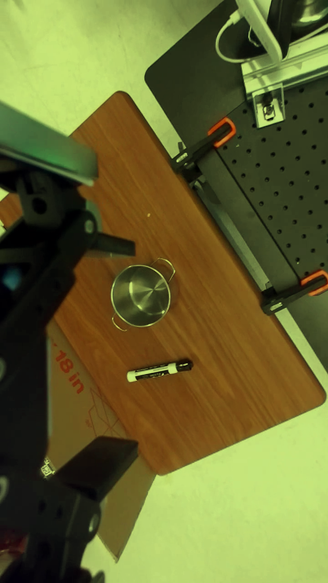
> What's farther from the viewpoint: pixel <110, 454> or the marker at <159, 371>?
the marker at <159, 371>
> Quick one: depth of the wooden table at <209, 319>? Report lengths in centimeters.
56.0 cm
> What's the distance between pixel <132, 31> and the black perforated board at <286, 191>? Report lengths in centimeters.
116.2 cm
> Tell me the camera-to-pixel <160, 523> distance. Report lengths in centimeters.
145.6 cm
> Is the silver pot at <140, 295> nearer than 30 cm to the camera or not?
no
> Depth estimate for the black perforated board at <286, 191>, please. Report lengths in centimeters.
50.6 cm
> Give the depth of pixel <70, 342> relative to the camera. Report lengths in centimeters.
62.8 cm
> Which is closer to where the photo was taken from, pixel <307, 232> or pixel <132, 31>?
pixel <307, 232>
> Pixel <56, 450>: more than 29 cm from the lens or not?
yes
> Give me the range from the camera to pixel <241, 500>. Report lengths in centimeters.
133.5 cm
